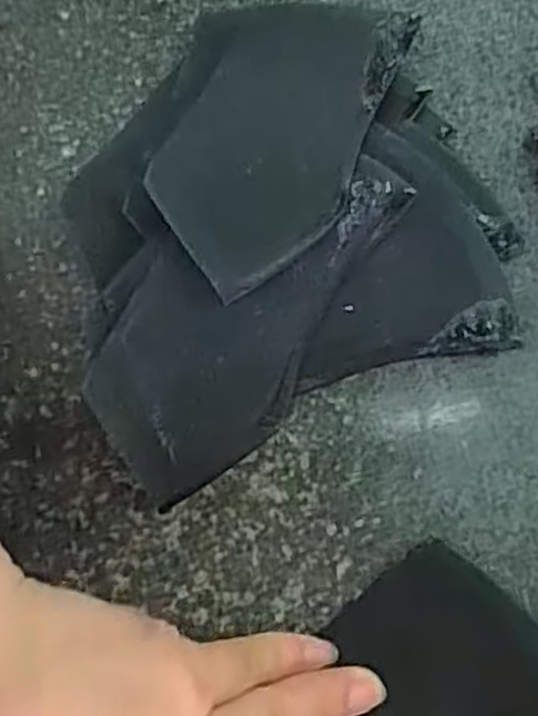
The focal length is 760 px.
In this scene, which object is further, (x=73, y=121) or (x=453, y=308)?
(x=73, y=121)

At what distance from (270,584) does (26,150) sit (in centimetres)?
18.5

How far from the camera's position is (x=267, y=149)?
263mm

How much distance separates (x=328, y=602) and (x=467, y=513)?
0.06 m

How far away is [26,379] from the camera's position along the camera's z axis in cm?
29.2

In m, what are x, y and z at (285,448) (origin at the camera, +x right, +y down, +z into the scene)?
(0.007, 0.030, 0.281)

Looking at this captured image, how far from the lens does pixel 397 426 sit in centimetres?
27.9

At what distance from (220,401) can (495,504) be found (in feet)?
0.34

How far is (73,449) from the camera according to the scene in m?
0.29

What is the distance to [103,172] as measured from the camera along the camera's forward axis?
288 mm

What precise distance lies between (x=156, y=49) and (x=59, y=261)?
93 mm

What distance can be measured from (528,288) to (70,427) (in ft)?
0.57

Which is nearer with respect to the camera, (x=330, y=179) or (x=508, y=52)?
(x=330, y=179)

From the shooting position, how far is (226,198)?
0.851ft

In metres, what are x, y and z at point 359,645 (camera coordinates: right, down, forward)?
(0.031, 0.092, 0.270)

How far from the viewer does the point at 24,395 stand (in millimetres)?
291

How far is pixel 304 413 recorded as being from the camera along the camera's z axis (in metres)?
0.28

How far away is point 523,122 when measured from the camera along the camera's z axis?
0.929ft

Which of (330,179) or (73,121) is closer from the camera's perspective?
(330,179)

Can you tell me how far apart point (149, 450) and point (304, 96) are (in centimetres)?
13.3

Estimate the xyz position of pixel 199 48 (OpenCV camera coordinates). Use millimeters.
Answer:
(-28, -123, 292)
